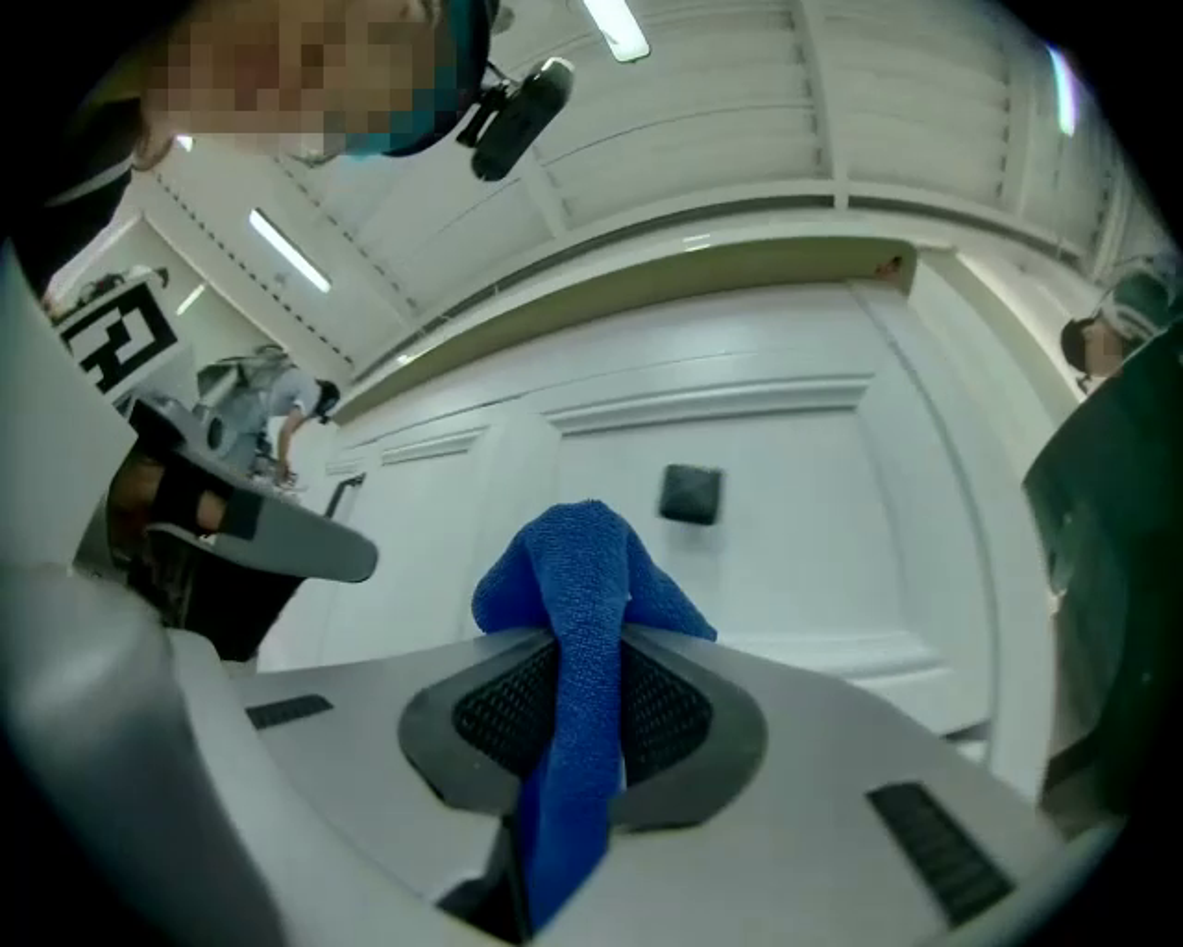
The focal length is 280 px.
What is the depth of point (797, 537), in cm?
11.6
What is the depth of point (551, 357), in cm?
27.5
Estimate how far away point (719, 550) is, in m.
0.13
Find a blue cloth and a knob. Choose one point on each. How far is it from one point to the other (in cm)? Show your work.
Blue cloth: pixel (581, 646), depth ≈ 8.4 cm
Knob: pixel (692, 492), depth ≈ 13.1 cm
Offset across the image ≈ 7.1 cm
Depth offset = 13.1 − 8.4 = 4.7 cm
Total distance = √(offset across the image² + depth offset²) = √(7.1² + 4.7²) = 8.5 cm
